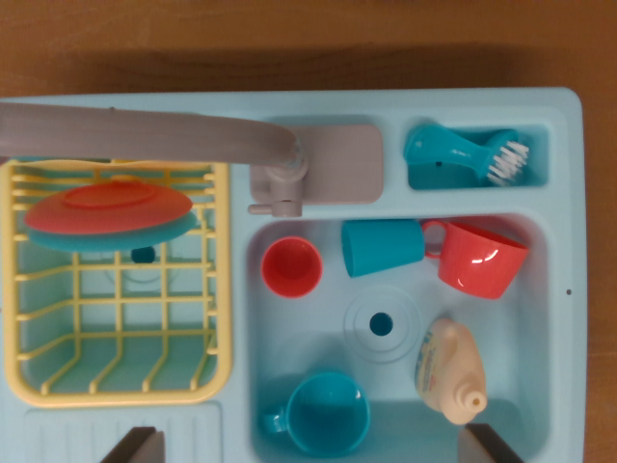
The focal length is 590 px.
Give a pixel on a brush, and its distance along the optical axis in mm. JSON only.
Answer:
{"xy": [472, 155], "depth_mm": 390}

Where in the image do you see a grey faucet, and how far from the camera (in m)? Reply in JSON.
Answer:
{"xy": [193, 134], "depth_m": 0.213}

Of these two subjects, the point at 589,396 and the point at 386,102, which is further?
the point at 589,396

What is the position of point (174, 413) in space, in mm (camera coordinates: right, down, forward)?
(-88, 112, 378)

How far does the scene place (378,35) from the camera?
47.2 centimetres

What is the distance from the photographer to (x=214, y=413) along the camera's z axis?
0.38m

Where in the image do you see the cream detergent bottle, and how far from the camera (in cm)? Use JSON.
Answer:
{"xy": [449, 367], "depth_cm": 37.9}

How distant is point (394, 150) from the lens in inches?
14.80

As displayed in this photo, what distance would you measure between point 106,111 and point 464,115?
0.25 metres

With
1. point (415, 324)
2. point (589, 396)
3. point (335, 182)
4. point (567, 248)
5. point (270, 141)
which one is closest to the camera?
point (270, 141)

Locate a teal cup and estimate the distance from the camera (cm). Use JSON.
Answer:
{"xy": [383, 245], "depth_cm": 40.9}

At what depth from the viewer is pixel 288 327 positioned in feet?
1.45

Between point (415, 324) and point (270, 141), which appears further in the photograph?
point (415, 324)

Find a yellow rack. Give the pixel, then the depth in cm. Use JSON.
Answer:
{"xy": [116, 289], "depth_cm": 43.0}

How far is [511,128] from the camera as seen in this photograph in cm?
39.0

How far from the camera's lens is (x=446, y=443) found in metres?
0.41

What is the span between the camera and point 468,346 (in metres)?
0.38

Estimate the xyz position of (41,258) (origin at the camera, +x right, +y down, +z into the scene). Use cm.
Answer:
(-18.3, 1.4, 40.2)

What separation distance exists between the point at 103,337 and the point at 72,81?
0.21 metres

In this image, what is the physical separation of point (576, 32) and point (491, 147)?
16.7 centimetres

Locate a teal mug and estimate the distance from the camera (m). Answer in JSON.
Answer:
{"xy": [326, 413], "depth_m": 0.441}

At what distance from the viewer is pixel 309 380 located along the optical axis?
428mm

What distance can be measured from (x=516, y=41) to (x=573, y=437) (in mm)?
299
